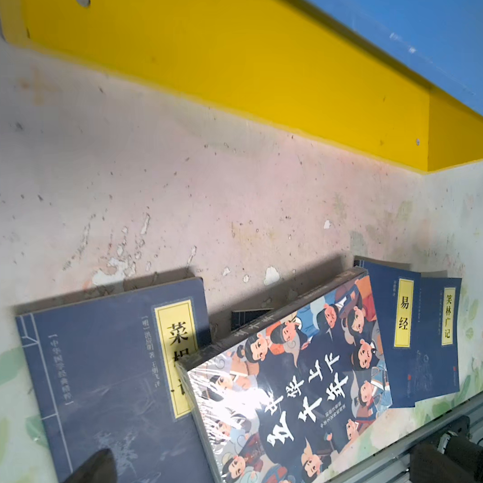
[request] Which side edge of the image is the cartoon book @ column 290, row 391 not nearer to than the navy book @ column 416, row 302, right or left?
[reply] right
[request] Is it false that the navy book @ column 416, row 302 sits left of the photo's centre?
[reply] yes
